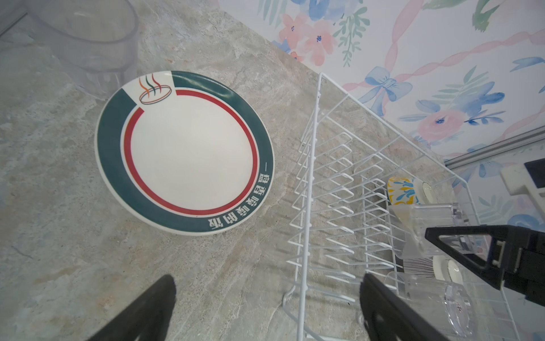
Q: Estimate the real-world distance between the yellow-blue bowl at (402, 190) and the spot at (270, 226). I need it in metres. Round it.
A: Around 0.32 m.
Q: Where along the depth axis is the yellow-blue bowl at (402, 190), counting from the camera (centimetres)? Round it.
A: Close to 42 cm.
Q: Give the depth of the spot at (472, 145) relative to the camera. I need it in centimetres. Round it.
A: Around 70 cm.
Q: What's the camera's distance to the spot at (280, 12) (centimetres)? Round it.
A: The spot at (280, 12) sits about 42 cm away.
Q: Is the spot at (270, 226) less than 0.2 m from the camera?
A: No
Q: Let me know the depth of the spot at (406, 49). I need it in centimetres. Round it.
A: It's roughly 46 cm from the lens.
